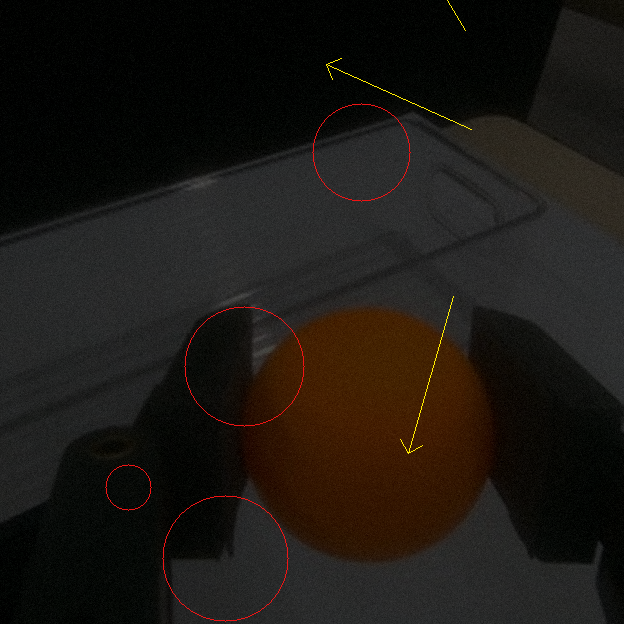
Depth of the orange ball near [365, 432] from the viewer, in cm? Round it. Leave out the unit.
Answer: 7
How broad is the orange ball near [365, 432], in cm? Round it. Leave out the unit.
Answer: 4
